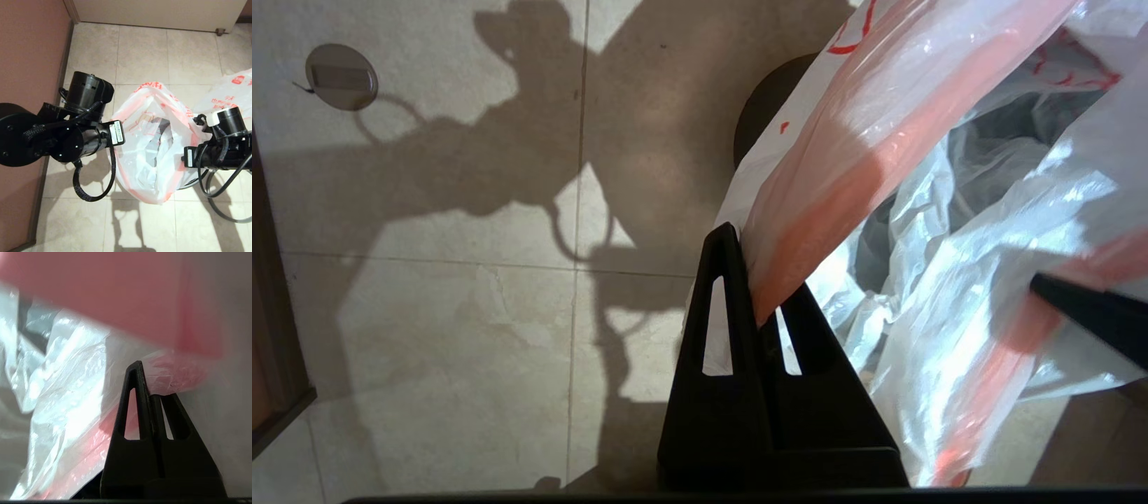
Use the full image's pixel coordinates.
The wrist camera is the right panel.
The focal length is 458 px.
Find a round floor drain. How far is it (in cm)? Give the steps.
Pixel: (342, 77)
Edge pixels: (326, 103), (358, 50)
Size in the image = sqrt((358 - 326)^2 + (103 - 50)^2) = 62 px
Physical size ≈ 6.2 cm
Distance from the camera = focal length * physical size / size in the image = 458 * 6.2 / 62 = 45.8 cm
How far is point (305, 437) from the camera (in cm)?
57.0
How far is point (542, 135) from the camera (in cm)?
48.8
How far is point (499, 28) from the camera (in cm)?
44.7
